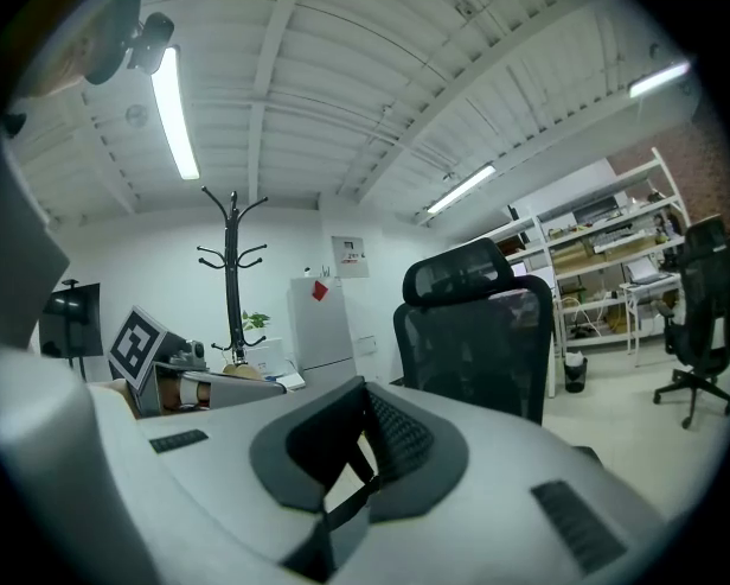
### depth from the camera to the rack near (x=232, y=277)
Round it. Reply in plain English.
About 62cm.

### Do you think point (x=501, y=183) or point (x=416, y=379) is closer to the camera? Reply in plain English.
The nearer one is point (x=416, y=379).

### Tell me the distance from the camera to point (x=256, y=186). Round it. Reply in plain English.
Its depth is about 173cm.

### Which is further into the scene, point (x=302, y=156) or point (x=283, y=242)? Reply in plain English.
Looks like point (x=283, y=242).

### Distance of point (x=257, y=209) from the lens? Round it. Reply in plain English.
It's roughly 201cm from the lens.

